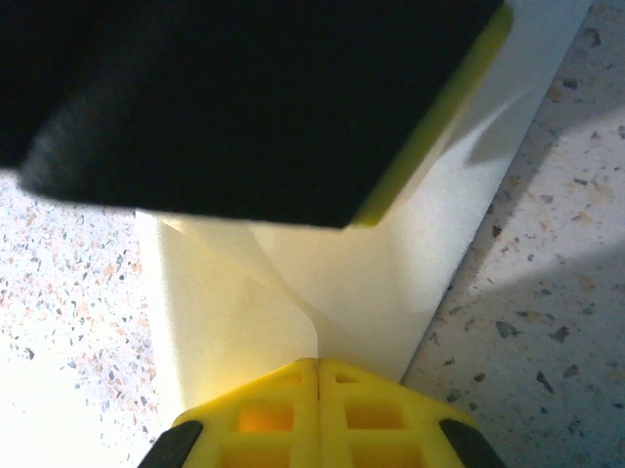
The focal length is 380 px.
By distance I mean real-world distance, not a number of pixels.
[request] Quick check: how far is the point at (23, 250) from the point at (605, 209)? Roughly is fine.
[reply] ~0.20 meters
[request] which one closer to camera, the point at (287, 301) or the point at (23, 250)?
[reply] The point at (287, 301)
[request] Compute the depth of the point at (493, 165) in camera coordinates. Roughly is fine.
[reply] ~0.09 meters
